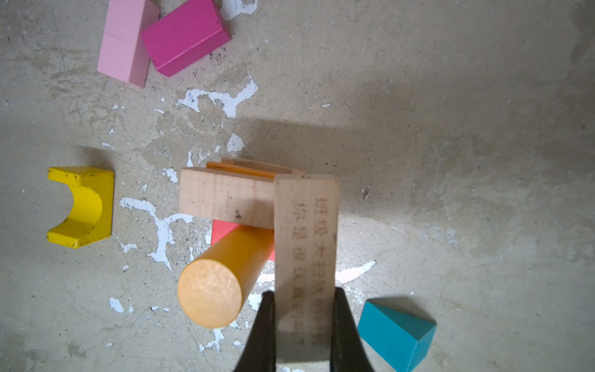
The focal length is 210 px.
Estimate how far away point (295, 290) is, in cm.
8.3
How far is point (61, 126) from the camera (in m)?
0.190
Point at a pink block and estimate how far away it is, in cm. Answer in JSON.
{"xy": [189, 33], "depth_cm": 15.3}
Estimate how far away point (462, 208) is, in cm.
15.6
